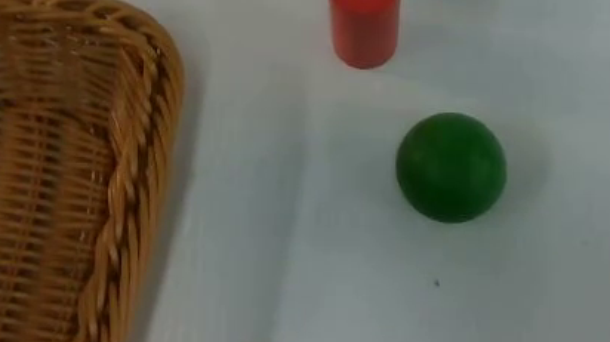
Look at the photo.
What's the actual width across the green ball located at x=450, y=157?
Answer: Approximately 4.2 cm
